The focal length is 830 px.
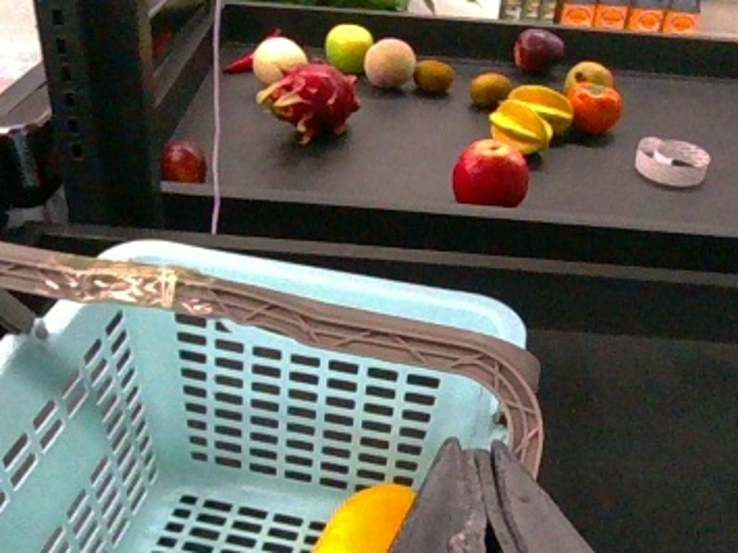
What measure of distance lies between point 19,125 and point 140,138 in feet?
0.371

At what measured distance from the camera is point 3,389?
438 millimetres

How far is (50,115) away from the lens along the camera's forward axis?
33.16 inches

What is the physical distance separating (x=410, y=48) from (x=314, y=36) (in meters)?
0.207

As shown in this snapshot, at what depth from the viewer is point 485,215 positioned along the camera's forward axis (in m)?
0.915

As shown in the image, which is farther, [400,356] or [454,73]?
[454,73]

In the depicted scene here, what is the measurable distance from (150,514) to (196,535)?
3.9 cm

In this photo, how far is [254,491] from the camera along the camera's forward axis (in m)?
0.629

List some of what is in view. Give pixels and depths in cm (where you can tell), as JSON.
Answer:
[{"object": "mango", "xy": [352, 551]}, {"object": "brown handle", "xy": [138, 283], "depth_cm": 32.6}]

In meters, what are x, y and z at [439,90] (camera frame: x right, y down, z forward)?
(0.118, -0.308, 1.392)

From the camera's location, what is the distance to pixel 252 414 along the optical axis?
1.977ft

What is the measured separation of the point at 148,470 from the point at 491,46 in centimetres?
114.2

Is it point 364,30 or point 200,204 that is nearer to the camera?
point 200,204

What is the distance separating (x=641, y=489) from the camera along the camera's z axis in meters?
0.671

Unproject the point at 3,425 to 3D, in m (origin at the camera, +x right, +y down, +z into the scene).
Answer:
(-0.194, 0.079, 0.439)

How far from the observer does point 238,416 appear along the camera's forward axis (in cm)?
60.6

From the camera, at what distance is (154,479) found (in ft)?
2.047

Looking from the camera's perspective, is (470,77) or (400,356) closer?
(400,356)
